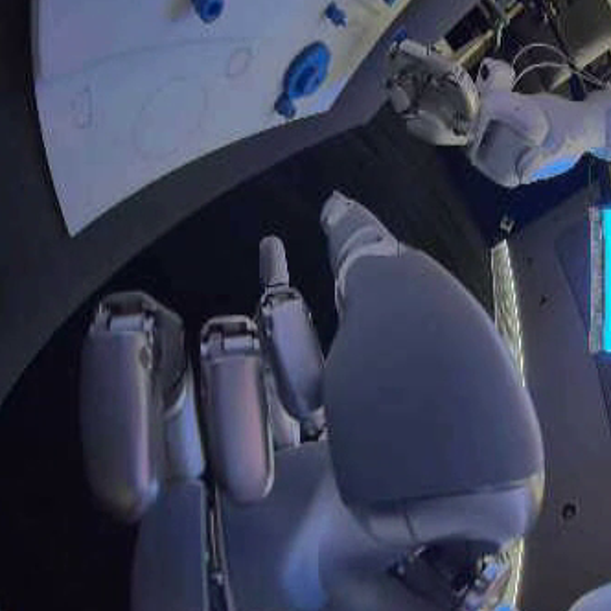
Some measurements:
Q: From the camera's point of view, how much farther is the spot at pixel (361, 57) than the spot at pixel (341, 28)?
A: Relative to the camera, the spot at pixel (361, 57) is deeper than the spot at pixel (341, 28) by 3.6 inches.
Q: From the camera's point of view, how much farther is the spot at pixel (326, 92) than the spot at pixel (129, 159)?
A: Relative to the camera, the spot at pixel (326, 92) is deeper than the spot at pixel (129, 159) by 6.9 inches.
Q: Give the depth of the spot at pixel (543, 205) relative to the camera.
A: By my estimate, the spot at pixel (543, 205) is 70.8 inches from the camera.
